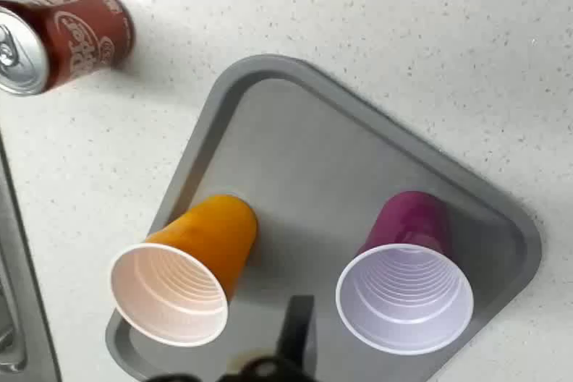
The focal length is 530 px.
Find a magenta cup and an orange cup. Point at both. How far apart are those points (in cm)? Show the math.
Magenta cup: at (403, 294), depth ≈ 41.3 cm
Orange cup: at (175, 273), depth ≈ 44.0 cm
Offset across the image ≈ 18.8 cm
Depth offset = 44.0 - 41.3 = 2.7 cm
Straight-line distance = √(offset across the image² + depth offset²) = √(18.8² + 2.7²) = 19.0 cm
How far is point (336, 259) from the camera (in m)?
0.490
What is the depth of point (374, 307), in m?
0.401
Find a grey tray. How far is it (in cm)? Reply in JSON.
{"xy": [294, 147], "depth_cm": 43.7}
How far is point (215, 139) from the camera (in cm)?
44.1
